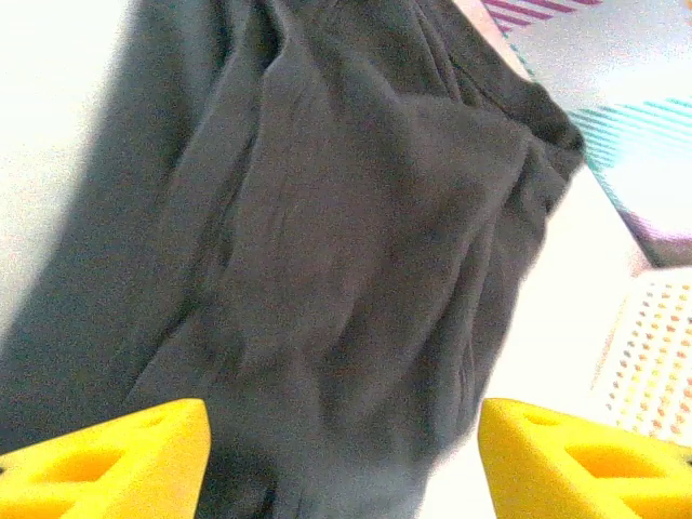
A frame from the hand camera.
what depth is the spot at (x=48, y=471) at
Answer: approx. 2.5 in
what depth is the grey cloth located at (x=324, y=238) at
Answer: approx. 7.5 in
what depth is the spot at (x=207, y=257) at
Answer: approx. 6.2 in
